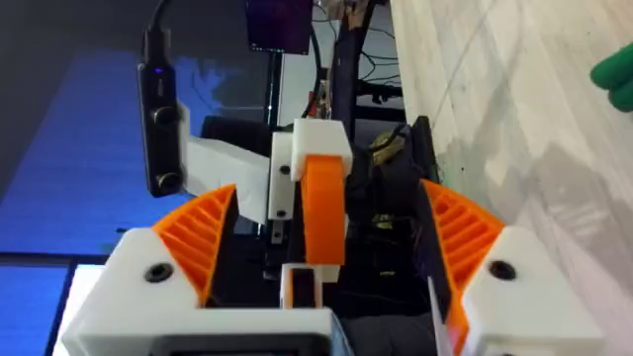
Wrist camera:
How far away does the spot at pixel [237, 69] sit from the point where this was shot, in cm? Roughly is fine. About 253 centimetres
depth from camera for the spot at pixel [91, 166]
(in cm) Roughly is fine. About 232 centimetres
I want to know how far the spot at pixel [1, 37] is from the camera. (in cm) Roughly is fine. About 236 centimetres
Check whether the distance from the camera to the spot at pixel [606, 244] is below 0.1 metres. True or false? False
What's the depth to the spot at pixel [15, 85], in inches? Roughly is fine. About 91 inches
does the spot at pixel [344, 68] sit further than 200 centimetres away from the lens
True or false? False
